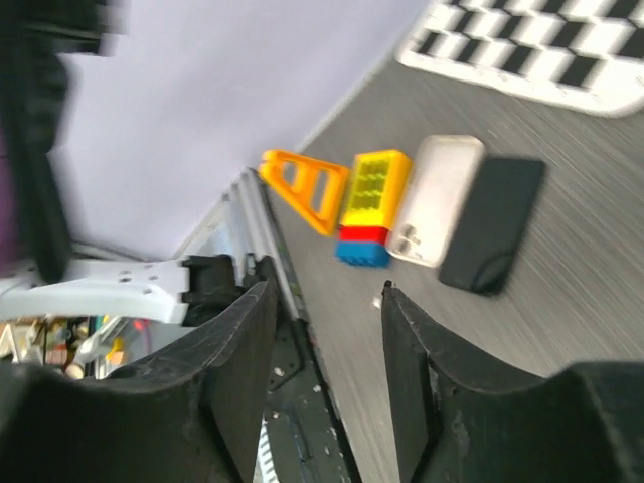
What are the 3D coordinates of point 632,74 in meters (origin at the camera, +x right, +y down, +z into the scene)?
(0.284, -0.152, 0.386)

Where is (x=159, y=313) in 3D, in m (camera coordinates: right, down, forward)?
(-0.184, 0.082, 0.498)

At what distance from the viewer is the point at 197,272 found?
0.530 m

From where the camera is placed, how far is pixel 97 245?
837 millimetres

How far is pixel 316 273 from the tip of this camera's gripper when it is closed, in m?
0.449

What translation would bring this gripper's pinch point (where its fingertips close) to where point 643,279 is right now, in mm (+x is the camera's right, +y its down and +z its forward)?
(251, 12, 181)

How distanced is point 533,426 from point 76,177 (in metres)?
0.816

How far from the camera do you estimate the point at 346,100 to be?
0.680m

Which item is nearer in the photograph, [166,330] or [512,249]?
[512,249]

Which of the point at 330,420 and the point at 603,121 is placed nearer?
the point at 603,121

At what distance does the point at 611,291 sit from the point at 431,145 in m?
0.258

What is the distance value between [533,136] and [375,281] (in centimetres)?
23.3

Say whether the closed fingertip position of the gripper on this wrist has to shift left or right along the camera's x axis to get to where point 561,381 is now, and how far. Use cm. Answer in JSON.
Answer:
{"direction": "right", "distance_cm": 1.8}

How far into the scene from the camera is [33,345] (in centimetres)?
262.7

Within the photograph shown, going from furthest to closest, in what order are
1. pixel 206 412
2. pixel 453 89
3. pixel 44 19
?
pixel 453 89 → pixel 44 19 → pixel 206 412

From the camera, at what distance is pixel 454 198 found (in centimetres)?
47.3

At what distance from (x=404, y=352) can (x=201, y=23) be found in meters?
0.647

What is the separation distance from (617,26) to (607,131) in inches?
4.50

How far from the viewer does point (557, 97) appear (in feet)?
1.410

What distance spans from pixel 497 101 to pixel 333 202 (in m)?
0.228

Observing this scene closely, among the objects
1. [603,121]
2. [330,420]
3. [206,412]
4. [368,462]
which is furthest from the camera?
[330,420]

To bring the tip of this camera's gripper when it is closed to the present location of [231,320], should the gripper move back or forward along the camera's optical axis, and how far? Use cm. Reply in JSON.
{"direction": "back", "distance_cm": 4.5}

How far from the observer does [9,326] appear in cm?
271.5

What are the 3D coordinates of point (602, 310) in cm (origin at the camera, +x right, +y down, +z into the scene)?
(22.7, 5.6, 34.3)

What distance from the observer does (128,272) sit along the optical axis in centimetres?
49.3

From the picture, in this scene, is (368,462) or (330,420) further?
(330,420)

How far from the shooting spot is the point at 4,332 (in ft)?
8.937
